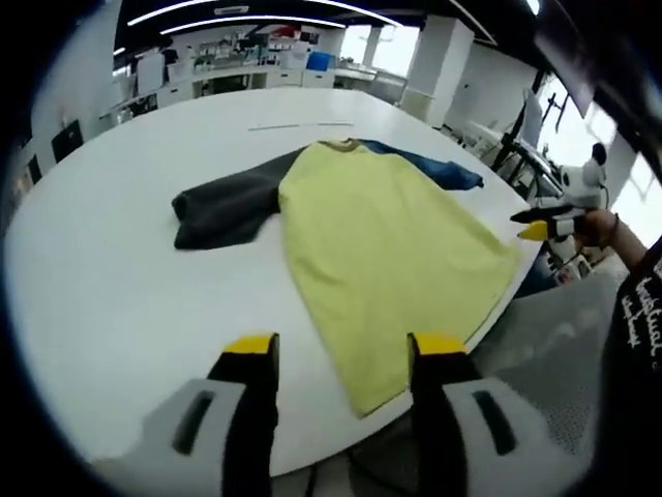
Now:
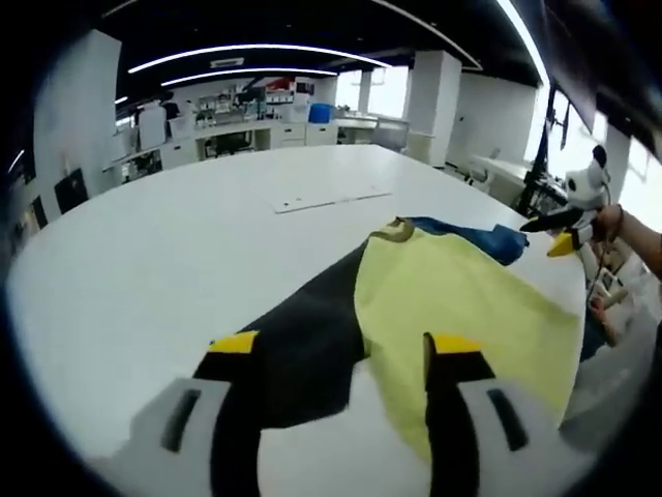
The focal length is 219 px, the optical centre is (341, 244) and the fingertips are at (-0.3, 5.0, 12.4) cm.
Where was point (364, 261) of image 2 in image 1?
[302, 155]
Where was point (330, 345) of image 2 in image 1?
[251, 196]
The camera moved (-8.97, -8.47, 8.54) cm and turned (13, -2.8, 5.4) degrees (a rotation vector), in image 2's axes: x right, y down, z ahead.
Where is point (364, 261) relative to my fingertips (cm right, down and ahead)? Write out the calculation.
Same point in image 1: (302, 155)
Lens distortion: too large to triangulate
Depth by eye ≈ 31.0 cm
Right of the camera = (x − centre x) × depth ÷ focal length = (364 − 341) × 31.0 ÷ 219 = 3.3 cm
Down from the camera = (y − centre y) × depth ÷ focal length = (261 − 244) × 31.0 ÷ 219 = 2.4 cm
Offset = (right, down, depth) − fingertips = (3.3, 2.4, 31.0) − (-0.3, 5.0, 12.4) = (3.6, -2.6, 18.6) cm
Is that point where the fingertips would close? no
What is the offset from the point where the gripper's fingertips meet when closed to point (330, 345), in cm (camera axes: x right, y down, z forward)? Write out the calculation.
Same point in image 1: (251, 196)
Lens distortion: too large to triangulate
Depth by eye ≈ 19.0 cm
Right of the camera ≈ -1.0 cm
Down from the camera ≈ 9.4 cm
Offset = (right, down, depth) − fingertips = (-1.0, 9.4, 19.0) − (-0.3, 5.0, 12.4) = (-0.7, 4.4, 6.6) cm
Is that point where the fingertips would close? no
